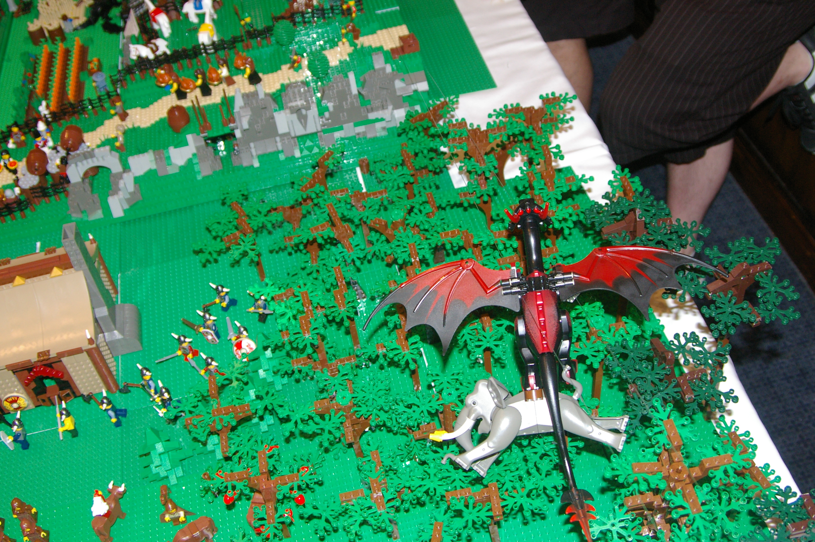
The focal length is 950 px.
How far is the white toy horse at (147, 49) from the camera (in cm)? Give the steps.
Endpoints: (129, 54), (167, 46)
Actual size ≈ 7.1 cm
Apparent size = √((167 - 129)² + (54 - 46)²) = 39 px
Depth = focal length × actual size / apparent size = 950 × 7.1 / 39 = 172.9 cm
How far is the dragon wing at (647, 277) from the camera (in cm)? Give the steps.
Endpoints: (555, 267), (722, 273)
Actual size ≈ 15.0 cm
Apparent size = √((722 - 555)² + (273 - 267)²) = 167 px
Depth = focal length × actual size / apparent size = 950 × 15.0 / 167 = 85.3 cm
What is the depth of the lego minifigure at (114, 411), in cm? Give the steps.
Endpoints: (101, 392), (126, 415)
Actual size ≈ 4.2 cm
Apparent size = √((126 - 101)² + (415 - 392)²) = 34 px
Depth = focal length × actual size / apparent size = 950 × 4.2 / 34 = 117.4 cm
